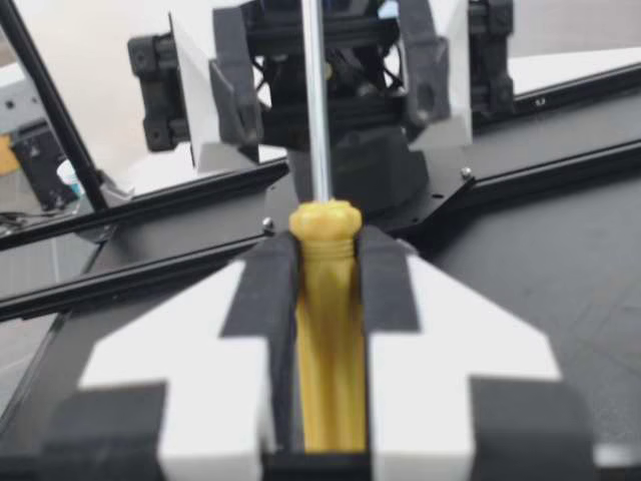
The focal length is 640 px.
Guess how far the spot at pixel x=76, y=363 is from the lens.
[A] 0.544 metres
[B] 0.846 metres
[A] 0.544 metres

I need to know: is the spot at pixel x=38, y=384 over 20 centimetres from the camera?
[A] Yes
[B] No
[A] Yes

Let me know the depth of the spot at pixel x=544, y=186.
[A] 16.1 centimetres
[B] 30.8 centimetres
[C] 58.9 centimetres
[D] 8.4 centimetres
[C] 58.9 centimetres

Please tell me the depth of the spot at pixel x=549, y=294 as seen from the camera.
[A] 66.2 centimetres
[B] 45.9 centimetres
[B] 45.9 centimetres

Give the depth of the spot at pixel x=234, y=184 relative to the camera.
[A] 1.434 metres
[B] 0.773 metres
[B] 0.773 metres

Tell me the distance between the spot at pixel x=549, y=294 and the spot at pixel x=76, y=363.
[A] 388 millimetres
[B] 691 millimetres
[A] 388 millimetres

